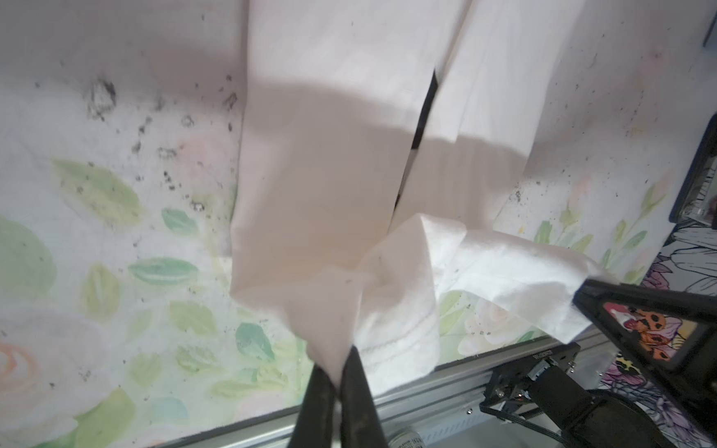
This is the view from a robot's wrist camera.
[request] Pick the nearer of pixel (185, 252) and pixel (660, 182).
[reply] pixel (185, 252)
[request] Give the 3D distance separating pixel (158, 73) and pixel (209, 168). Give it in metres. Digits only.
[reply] 0.049
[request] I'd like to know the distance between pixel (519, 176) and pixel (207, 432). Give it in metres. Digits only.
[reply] 0.353
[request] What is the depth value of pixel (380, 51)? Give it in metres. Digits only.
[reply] 0.167
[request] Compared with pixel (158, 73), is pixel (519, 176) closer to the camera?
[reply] No
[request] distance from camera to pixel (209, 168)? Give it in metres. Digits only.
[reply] 0.153
